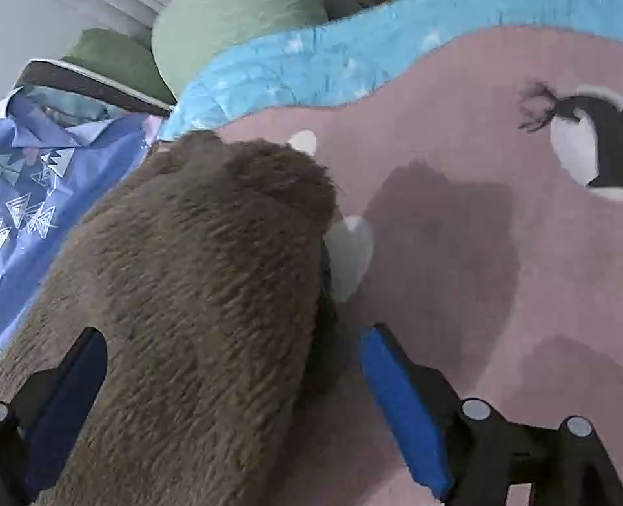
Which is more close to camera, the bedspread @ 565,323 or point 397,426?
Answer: Point 397,426.
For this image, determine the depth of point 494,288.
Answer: 19.7 cm.
